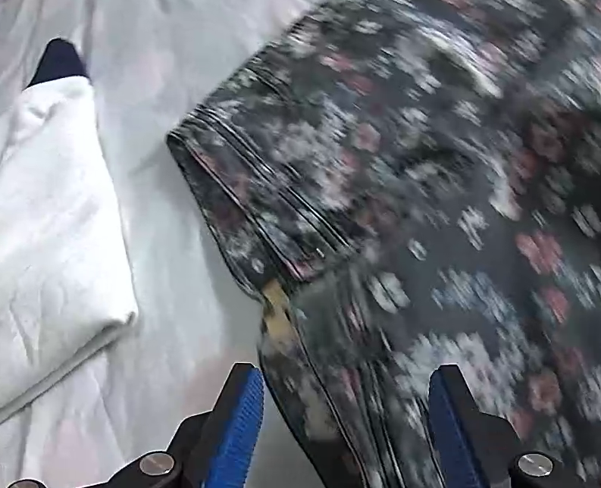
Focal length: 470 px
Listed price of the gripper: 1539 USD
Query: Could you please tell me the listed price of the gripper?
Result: 1539 USD
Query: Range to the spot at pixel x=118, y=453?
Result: 286 mm.
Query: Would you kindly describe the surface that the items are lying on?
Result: They are lying on a pale, slightly wrinkled cloth that looks like a bedsheet.
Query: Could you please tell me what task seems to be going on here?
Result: Handling or folding clothes
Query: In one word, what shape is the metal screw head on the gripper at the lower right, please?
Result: Round
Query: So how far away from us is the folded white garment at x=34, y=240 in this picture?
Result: 323 mm.
